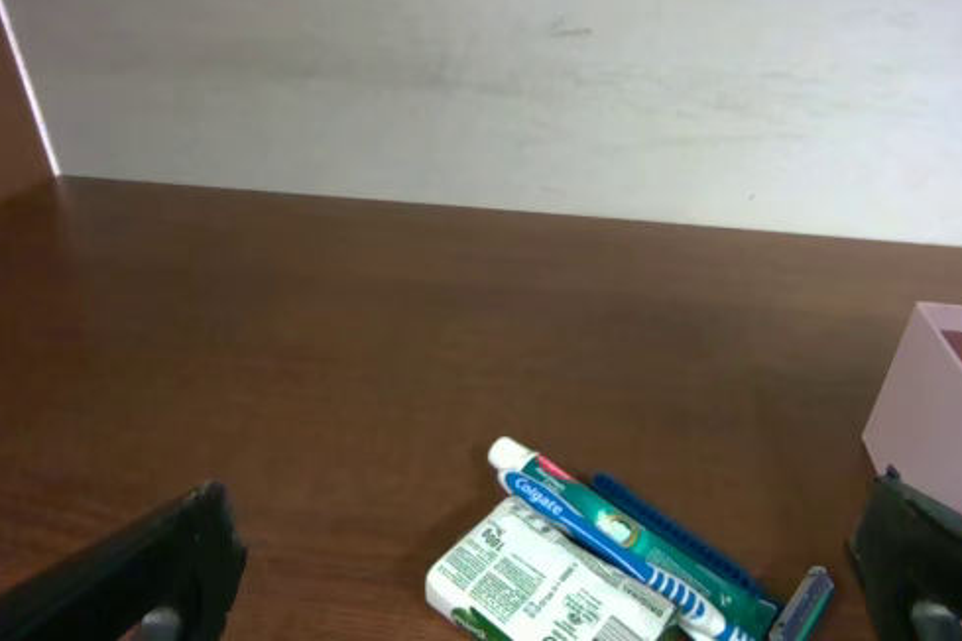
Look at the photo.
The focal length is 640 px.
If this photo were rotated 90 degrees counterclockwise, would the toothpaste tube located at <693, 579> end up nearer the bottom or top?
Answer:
Top
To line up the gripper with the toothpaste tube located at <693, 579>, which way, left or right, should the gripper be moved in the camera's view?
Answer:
Right
